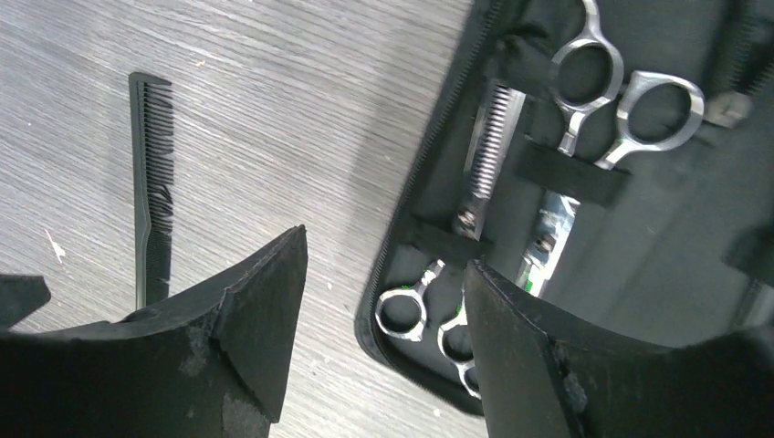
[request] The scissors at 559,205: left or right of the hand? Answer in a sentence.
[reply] Aligning the TCP with the scissors at 559,205 requires a shift to the right.
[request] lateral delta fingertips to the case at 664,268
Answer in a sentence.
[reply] The left/right gap between the gripper fingers and the case at 664,268 measures 123 millimeters to the right.
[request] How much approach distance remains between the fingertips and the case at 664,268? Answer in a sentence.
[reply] The remaining forward travel before the fingers are even with the case at 664,268 is 10 millimeters.
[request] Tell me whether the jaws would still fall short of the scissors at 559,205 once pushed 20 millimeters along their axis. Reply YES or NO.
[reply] YES
